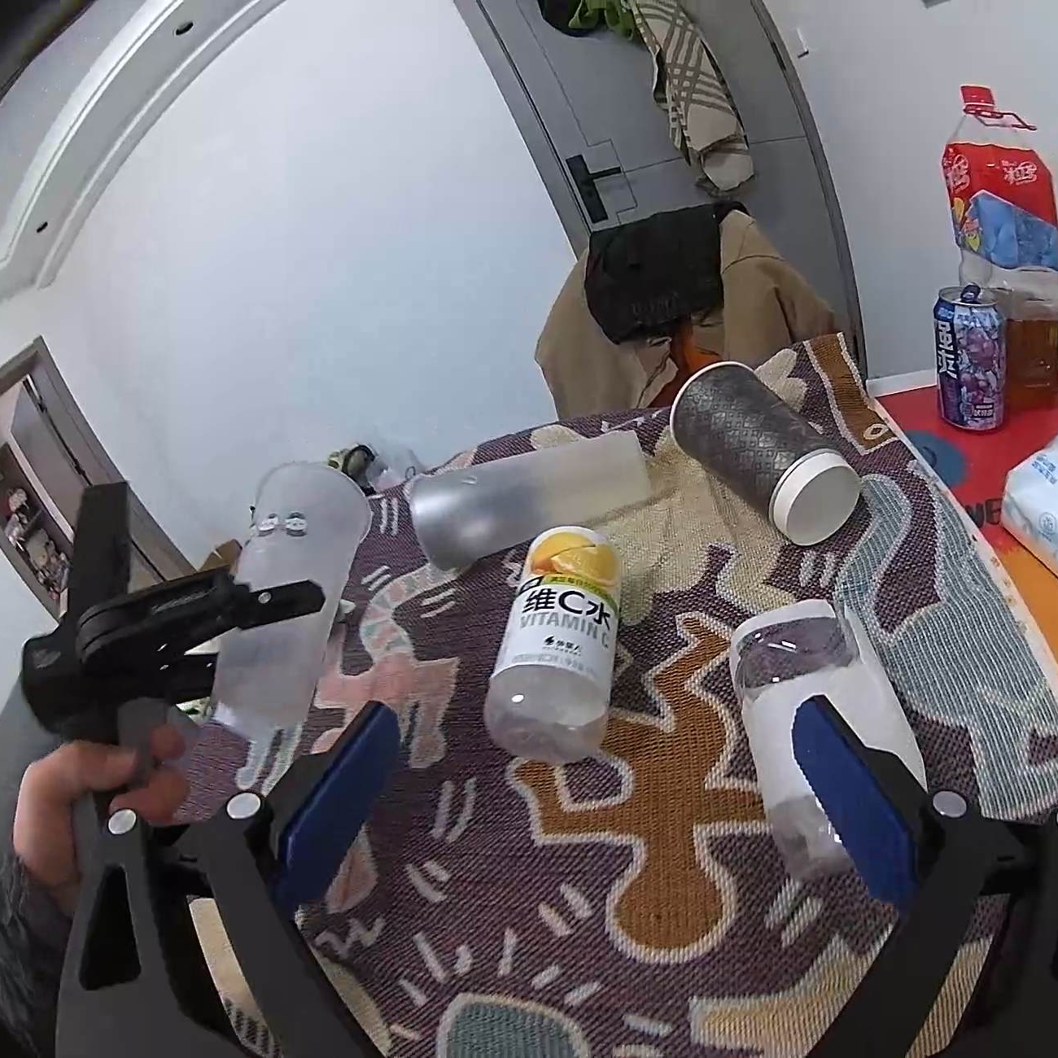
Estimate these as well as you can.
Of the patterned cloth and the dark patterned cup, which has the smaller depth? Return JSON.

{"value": "patterned cloth"}

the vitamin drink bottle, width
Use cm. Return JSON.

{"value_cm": 6.0}

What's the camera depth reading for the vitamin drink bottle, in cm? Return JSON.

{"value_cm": 24.6}

